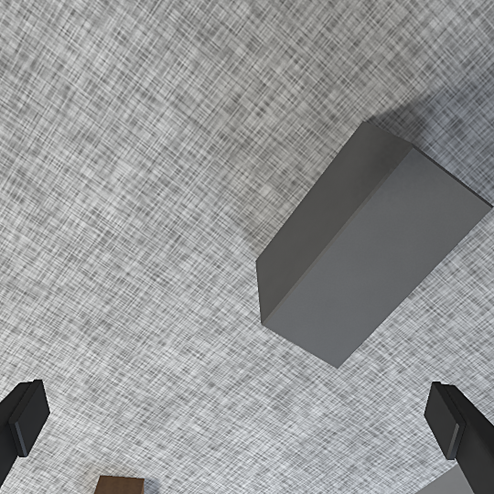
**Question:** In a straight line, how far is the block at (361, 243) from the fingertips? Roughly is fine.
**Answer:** around 111 mm

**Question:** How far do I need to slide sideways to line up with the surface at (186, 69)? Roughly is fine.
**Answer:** 31 mm to the left

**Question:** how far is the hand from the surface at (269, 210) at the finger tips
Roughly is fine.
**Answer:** around 176 mm

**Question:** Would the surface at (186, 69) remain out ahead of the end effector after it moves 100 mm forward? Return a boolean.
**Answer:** true

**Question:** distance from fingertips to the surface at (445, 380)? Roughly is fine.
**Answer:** around 282 mm

